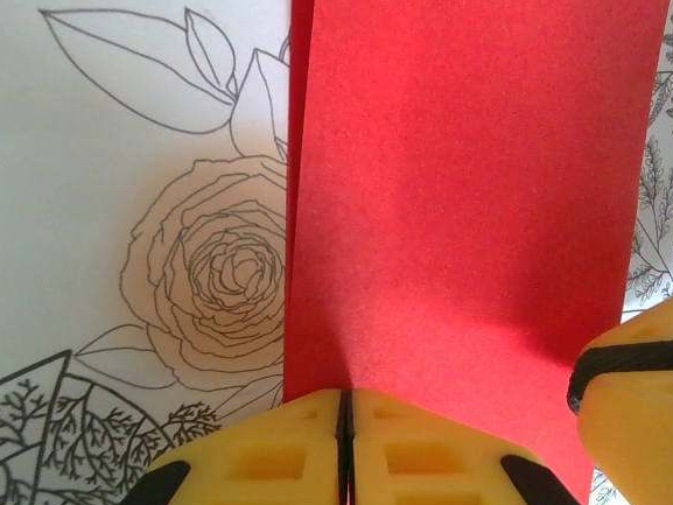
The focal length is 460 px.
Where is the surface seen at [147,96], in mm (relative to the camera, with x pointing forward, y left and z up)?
(63, 27, 22)

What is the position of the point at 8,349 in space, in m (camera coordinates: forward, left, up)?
(0.062, 0.045, -0.013)

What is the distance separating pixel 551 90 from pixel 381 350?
0.069 m

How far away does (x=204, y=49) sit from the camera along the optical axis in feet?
0.214

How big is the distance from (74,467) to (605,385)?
0.091m

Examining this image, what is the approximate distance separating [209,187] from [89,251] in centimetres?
1.9

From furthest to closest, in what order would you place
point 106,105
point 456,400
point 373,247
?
1. point 456,400
2. point 373,247
3. point 106,105

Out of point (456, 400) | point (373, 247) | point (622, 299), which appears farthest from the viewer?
point (622, 299)

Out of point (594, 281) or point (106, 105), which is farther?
point (594, 281)

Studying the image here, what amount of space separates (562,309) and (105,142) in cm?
11.4

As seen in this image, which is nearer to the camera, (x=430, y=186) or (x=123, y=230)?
(x=123, y=230)

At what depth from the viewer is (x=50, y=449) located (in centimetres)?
6.9

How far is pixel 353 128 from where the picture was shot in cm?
8.0

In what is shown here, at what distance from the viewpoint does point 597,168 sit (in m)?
0.116

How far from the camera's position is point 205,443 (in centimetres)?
6.9

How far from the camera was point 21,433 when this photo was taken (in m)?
0.066

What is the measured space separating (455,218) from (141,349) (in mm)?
65

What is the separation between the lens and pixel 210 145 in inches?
2.72

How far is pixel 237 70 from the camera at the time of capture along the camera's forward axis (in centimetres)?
6.8

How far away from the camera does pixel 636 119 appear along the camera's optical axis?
12.0 centimetres

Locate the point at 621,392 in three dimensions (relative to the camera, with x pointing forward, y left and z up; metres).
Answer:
(0.079, -0.050, -0.024)

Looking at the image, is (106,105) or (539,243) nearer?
(106,105)
